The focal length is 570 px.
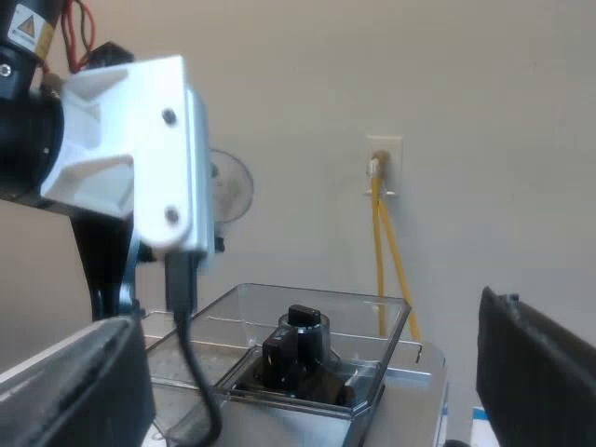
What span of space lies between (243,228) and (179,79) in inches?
37.80

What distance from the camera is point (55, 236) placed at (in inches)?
53.03

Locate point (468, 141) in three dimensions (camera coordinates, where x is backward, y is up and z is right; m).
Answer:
(-1.017, 0.165, 0.289)

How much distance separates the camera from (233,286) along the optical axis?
4.109 ft

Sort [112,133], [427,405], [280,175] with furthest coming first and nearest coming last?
1. [280,175]
2. [427,405]
3. [112,133]

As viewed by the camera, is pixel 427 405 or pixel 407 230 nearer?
pixel 427 405

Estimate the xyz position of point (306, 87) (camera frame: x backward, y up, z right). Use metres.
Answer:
(-1.088, 0.280, 0.001)

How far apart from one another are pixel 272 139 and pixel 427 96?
312mm

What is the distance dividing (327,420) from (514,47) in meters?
0.865

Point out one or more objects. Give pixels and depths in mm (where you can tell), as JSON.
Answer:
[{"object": "clear bean hopper", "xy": [307, 345]}, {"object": "wall socket", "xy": [380, 168], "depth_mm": 1068}, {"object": "glass", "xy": [231, 186]}, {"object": "black grinder knob", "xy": [300, 326], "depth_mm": 369}, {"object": "espresso machine", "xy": [410, 410], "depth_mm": 373}]

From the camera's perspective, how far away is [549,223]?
1005mm

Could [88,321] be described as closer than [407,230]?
No

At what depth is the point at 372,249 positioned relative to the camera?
1123mm

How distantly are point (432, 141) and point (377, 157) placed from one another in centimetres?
10.4

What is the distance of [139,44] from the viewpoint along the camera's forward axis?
1.177 meters

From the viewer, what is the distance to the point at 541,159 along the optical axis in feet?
3.238

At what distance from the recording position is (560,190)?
3.242ft

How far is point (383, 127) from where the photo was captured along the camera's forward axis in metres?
1.060
